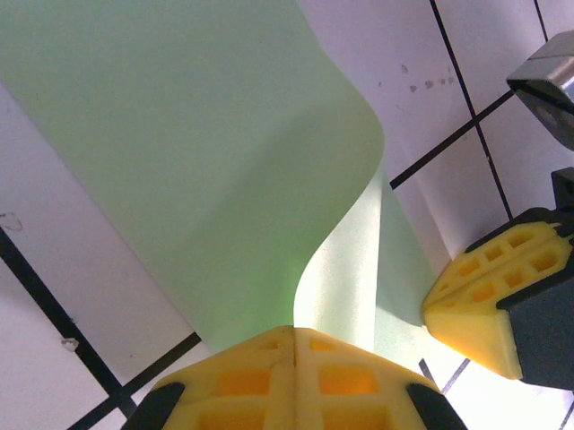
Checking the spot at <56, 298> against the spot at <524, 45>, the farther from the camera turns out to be the spot at <524, 45>.
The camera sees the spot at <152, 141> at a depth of 11 centimetres.
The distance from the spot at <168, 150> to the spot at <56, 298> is 5 centimetres.
